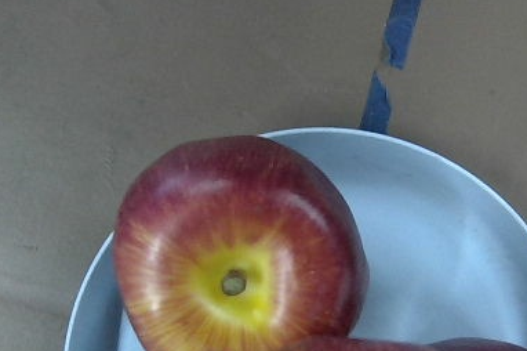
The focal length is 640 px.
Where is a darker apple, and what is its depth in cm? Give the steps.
Pixel: (240, 263)
Edge pixels: (126, 306), (344, 199)
Size in pixels = √((344 − 126)² + (306 − 199)²) = 243 px
Real size ≈ 6.8 cm
Depth = focal length × real size / size in pixels = 640 × 6.8 / 243 = 17.9 cm
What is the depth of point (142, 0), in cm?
23.5
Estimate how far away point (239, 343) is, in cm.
17.2
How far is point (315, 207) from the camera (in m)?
0.173
